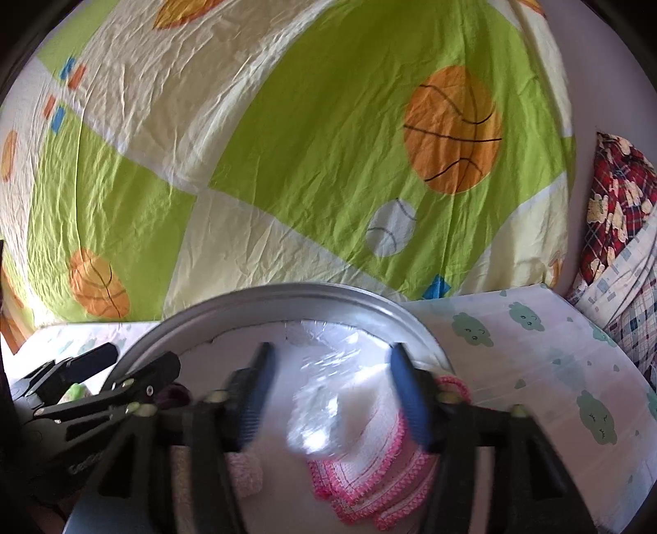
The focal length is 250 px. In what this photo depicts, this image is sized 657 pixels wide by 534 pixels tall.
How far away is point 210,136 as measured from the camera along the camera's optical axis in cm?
21.0

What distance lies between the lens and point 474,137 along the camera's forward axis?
229 millimetres

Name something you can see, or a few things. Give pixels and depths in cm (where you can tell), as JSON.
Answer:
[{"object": "clear bag", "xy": [325, 411]}, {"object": "tin", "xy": [288, 295], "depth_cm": 26.9}]

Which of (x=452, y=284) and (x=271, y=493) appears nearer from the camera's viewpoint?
(x=271, y=493)

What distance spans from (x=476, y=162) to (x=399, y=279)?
18.3cm

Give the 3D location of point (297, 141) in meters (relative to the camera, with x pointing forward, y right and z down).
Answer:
(0.240, -0.036, -0.152)

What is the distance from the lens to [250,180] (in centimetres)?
25.3

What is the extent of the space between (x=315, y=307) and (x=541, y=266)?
343 millimetres

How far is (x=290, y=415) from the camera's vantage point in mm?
181

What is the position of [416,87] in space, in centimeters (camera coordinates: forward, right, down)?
(20.7, 9.6, -21.9)

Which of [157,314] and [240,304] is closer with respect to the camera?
[240,304]

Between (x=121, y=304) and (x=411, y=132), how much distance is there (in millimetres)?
487

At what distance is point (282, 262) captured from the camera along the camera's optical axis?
1.015 ft

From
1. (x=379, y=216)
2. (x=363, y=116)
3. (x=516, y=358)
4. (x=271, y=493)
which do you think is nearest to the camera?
(x=271, y=493)

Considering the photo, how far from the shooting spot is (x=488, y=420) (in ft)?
0.213

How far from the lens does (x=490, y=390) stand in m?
0.179

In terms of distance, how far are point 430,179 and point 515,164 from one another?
5.16 inches

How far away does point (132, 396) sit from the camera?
84 millimetres
